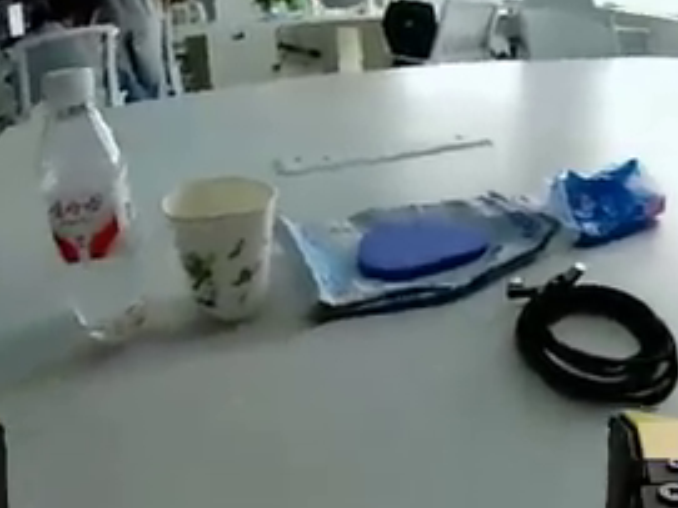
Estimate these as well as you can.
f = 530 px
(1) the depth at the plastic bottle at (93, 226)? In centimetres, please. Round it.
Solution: Around 30 centimetres.
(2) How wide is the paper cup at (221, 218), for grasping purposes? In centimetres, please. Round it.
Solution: About 6 centimetres, judging by the image.
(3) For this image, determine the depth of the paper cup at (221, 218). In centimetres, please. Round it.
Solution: 31 centimetres from the camera.
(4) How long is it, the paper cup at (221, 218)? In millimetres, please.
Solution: Probably 97 millimetres.
